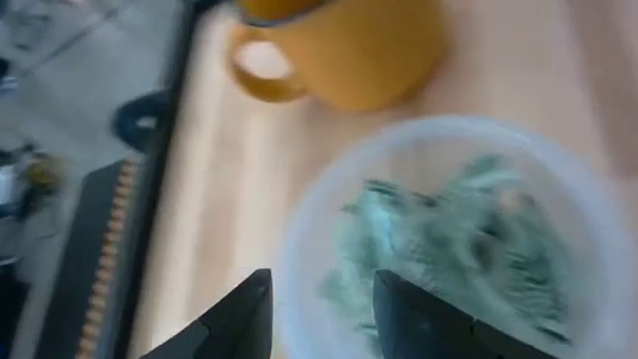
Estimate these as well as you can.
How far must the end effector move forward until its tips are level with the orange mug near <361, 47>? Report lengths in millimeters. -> 126 mm or so.
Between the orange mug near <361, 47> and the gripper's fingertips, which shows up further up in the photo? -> The orange mug near <361, 47> is further up in the photo.
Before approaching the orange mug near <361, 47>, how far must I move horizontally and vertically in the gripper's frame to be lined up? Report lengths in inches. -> It's 1.1 in to the right and 2.8 in up in the gripper's frame.
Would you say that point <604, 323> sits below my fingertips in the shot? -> Yes.
